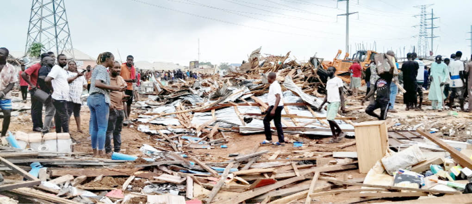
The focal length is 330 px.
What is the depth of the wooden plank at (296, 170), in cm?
506.1
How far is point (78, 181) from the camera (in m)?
4.273
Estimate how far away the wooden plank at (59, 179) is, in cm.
419.9
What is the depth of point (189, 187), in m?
4.328
